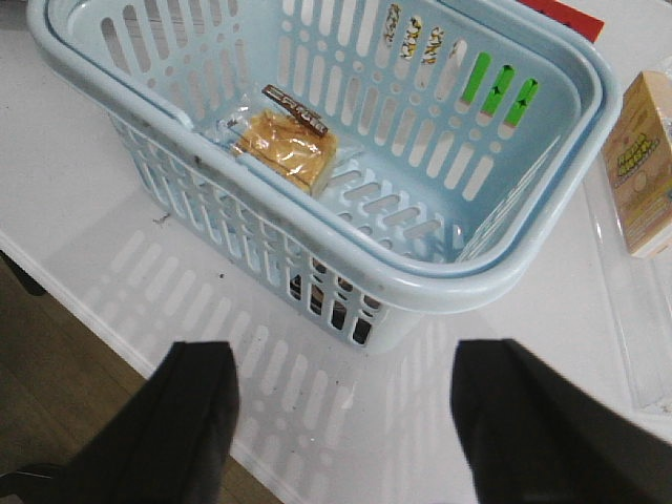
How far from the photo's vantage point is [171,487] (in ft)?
0.237

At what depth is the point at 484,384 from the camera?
0.315ft

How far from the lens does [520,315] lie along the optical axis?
0.434m

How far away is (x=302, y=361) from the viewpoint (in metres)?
0.393

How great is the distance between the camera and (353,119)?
47.6 cm

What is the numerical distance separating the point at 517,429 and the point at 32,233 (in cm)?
43.8

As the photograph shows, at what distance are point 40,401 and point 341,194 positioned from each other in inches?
37.56

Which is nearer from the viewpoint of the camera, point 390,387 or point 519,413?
point 519,413

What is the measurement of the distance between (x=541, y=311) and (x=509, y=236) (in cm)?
22.4

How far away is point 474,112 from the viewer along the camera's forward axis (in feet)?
1.288

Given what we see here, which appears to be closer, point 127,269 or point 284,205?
point 284,205

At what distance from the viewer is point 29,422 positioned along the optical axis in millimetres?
1064

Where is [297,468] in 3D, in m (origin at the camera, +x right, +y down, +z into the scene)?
(-0.024, 0.156, 0.355)

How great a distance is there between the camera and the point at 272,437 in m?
0.363

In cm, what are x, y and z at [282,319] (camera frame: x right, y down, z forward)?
(-3.9, 6.3, 40.9)

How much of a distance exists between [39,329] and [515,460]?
4.263 ft

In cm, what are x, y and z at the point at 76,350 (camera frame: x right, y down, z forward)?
(-56.7, 24.4, 115.2)

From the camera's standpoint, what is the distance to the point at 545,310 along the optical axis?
1.442 ft

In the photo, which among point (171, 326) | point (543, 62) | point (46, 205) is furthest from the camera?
point (46, 205)

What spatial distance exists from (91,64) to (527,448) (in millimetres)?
278

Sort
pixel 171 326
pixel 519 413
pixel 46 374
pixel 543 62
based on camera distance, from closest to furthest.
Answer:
pixel 519 413
pixel 543 62
pixel 171 326
pixel 46 374

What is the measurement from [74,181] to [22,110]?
10.1cm

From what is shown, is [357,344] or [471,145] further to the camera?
[471,145]
